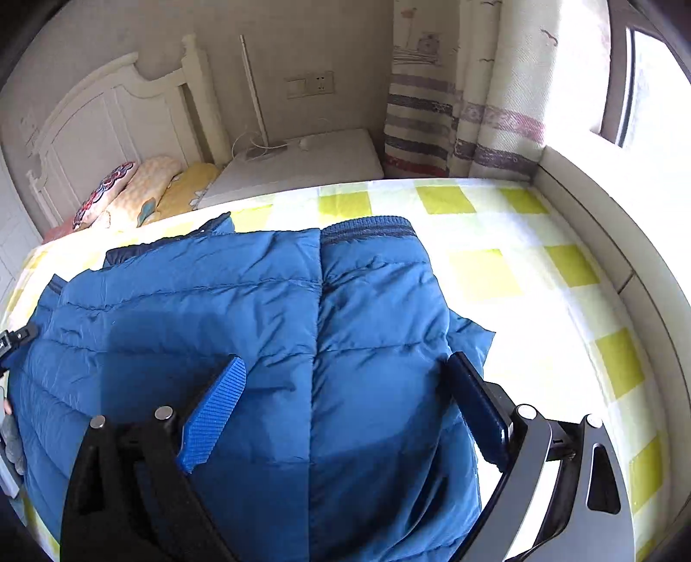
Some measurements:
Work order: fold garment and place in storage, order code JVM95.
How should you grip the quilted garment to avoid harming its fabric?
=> Gently, pinching a fold without tearing it.
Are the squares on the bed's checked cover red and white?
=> No, the checked cover has yellow-green and white squares.
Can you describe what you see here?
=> A blue quilted garment lies on a bed with a checked cover, with gripper jaws in front of it, pillows by a headboard and a curtained window to the right.
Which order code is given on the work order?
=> JVM95
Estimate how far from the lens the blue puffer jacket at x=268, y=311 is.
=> 124 millimeters.
